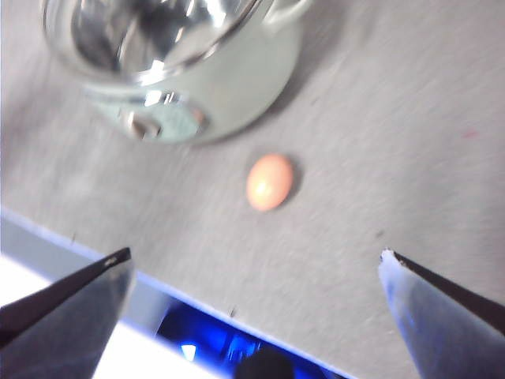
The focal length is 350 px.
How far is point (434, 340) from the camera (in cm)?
10.0
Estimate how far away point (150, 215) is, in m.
0.41
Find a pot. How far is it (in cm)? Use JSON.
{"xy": [176, 70], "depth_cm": 29.1}
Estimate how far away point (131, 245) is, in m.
0.40
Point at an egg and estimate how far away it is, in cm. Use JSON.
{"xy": [271, 175], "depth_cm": 35.0}
